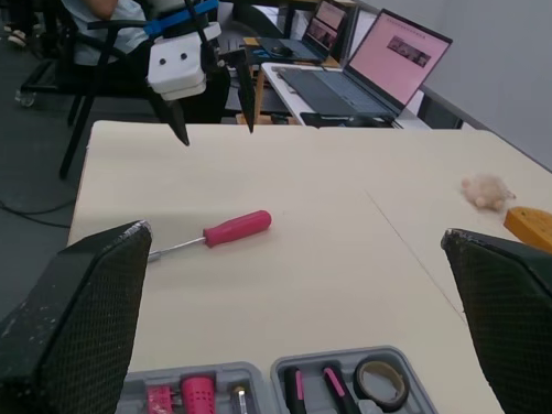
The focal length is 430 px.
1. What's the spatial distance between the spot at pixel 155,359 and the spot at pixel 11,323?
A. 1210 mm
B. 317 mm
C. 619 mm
B
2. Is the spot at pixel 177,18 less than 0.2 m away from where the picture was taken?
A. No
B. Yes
A
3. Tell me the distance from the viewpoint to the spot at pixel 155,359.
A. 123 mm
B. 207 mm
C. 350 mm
C
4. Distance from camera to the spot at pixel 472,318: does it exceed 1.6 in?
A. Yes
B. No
A
